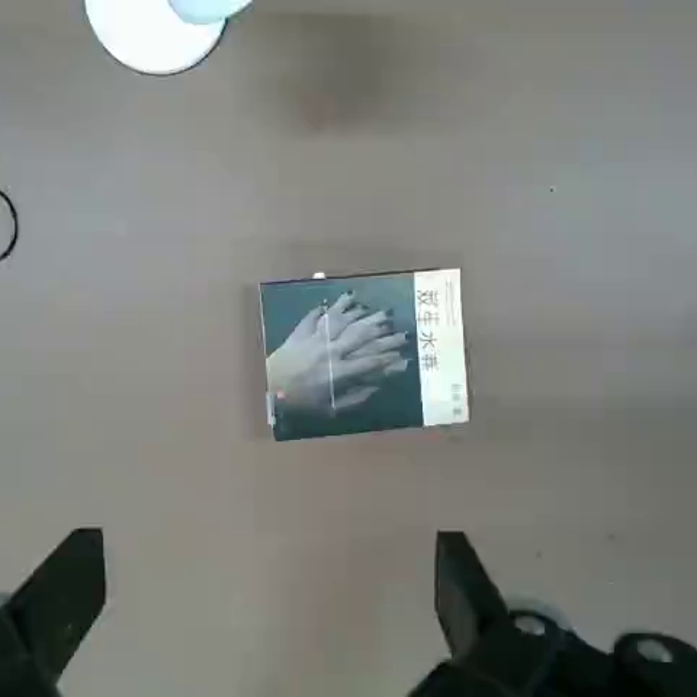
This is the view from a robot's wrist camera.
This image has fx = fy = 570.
**Question:** How wide does the book measure in m?
**Answer:** 0.210 m.

**Question:** Depth reading at the book in m?
**Answer:** 0.587 m.

